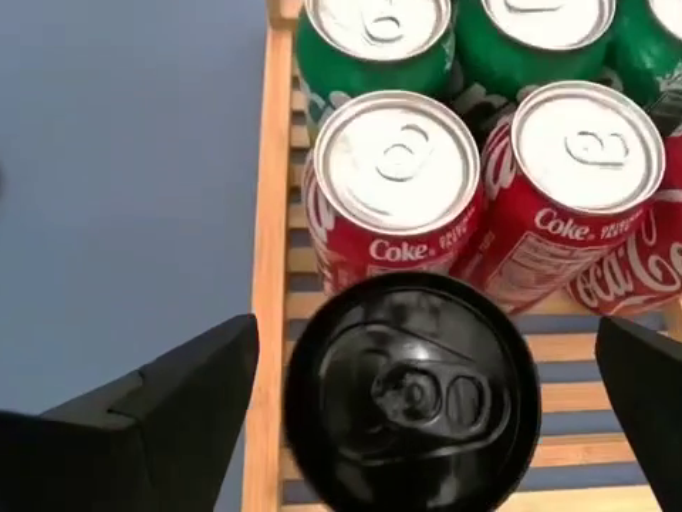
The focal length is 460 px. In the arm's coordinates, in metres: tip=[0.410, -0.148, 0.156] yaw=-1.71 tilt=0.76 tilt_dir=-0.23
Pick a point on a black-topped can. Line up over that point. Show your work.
Black-topped can: pixel (412, 391)
Spot straight below the gripper: (432, 337)
Error right in the picture: about -0.005 m
Error up in the picture: about -0.013 m
Picture right, in the arm's axes = (cos(yaw), sin(yaw)) = (cos(-1.71), sin(-1.71)) = (-0.139, -0.990)
Picture up, in the arm's axes = (-sin(yaw), cos(yaw)) = (0.990, -0.139)
Move = error right * picture right + error up * picture up = -0.005 * (-0.139, -0.990) + (-0.013) * (0.990, -0.139) = (-0.012, 0.007) m
Target = tip + move = (0.410, -0.148) + (-0.012, 0.007) = (0.398, -0.141) m
Distance to move = sqrt((-0.012)^2 + 0.007^2) = 0.014 m
Lined up already (within 0.02 m)? 0.014 < 0.02, so yes
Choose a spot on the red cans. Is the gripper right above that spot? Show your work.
Red cans: pixel (489, 185)
Spot straight below the gripper: (432, 337)
Error right in the picture: about 0.029 m
Error up in the picture: about 0.065 m
Picture right, in the arm's axes = (cos(yaw), sin(yaw)) = (cos(-1.71), sin(-1.71)) = (-0.139, -0.990)
Picture up, in the arm's axes = (-sin(yaw), cos(yaw)) = (0.990, -0.139)
Move = error right * picture right + error up * picture up = 0.029 * (-0.139, -0.990) + 0.065 * (0.990, -0.139) = (0.060, -0.038) m
Target = tip + move = (0.410, -0.148) + (0.060, -0.038) = (0.470, -0.186) m
Distance to move = sqrt(0.060^2 + (-0.038)^2) = 0.071 m
Lined up (within 0.02 m)? 0.071 >= 0.02, so no
